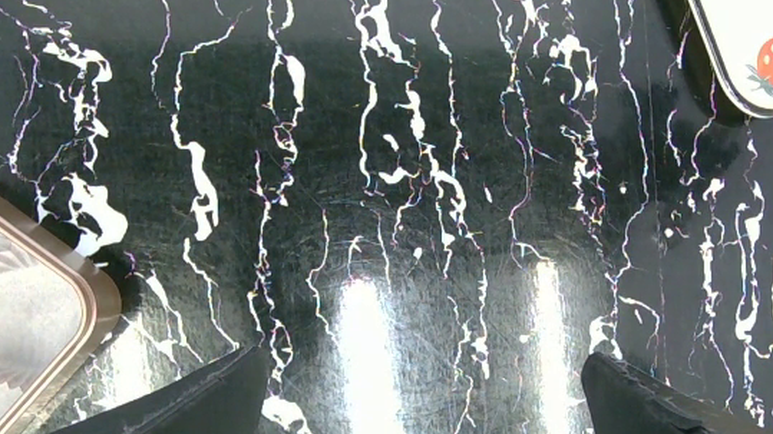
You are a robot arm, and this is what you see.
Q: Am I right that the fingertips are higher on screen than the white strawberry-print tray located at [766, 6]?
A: No
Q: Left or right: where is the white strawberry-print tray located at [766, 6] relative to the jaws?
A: Right
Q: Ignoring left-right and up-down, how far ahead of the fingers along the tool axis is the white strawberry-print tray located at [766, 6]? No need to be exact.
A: 0.36 m
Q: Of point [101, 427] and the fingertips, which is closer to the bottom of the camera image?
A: Point [101, 427]
